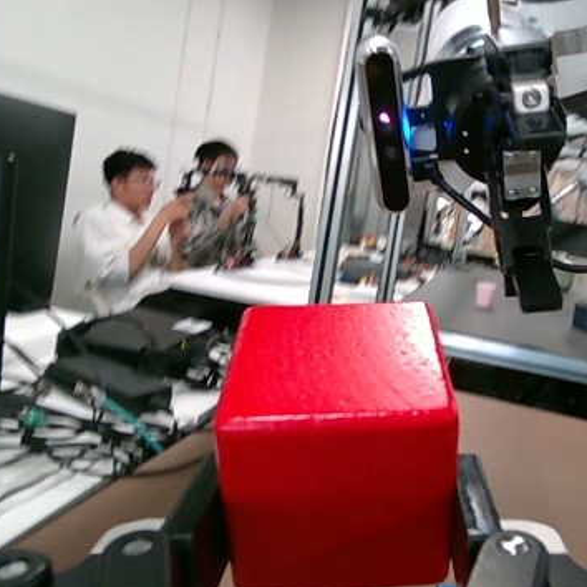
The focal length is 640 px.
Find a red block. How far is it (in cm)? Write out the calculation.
Location: (337, 410)
Edge pixels: (217, 451), (457, 444)
Apparent size = √((457 - 217)² + (451 - 444)²) = 240 px
True size ≈ 5.0 cm
Distance = focal length × true size / apparent size = 640 × 5.0 / 240 = 13.3 cm
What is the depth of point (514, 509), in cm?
78.8
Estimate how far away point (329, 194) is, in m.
1.23
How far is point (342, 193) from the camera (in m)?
1.23
